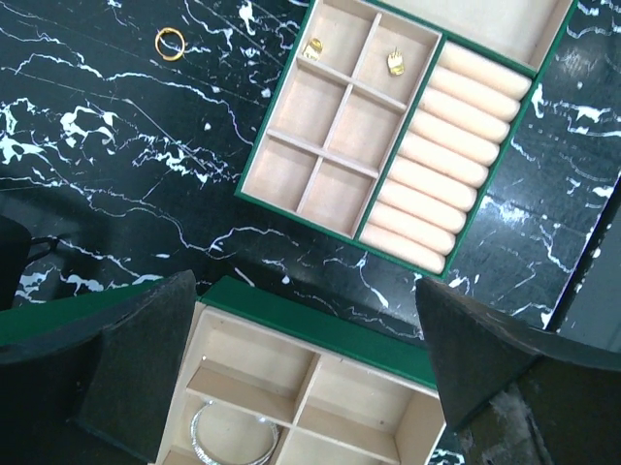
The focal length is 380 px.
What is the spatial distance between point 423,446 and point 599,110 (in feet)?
0.849

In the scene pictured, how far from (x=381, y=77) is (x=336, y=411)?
0.817 ft

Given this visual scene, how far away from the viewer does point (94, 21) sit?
0.267 metres

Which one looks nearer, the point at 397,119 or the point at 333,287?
the point at 397,119

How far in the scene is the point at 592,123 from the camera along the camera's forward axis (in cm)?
26.3

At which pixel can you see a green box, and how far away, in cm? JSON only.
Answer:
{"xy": [320, 328], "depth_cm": 25.3}

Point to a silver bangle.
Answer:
[234,438]

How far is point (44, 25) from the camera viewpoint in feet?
0.881

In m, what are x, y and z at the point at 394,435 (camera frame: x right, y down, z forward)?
(0.064, 0.155, 0.292)

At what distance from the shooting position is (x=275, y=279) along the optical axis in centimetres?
28.6

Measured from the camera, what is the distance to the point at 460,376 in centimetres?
10.8

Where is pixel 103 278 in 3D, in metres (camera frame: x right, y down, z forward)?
(-0.162, 0.033, 0.291)

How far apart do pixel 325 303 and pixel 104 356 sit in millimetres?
214

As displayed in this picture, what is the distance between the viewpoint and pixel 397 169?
0.831 feet

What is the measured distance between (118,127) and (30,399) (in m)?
0.259

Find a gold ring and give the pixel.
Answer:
[170, 43]

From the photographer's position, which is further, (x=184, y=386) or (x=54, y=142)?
(x=54, y=142)

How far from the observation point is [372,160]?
26.6 centimetres

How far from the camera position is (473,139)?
24.9 centimetres
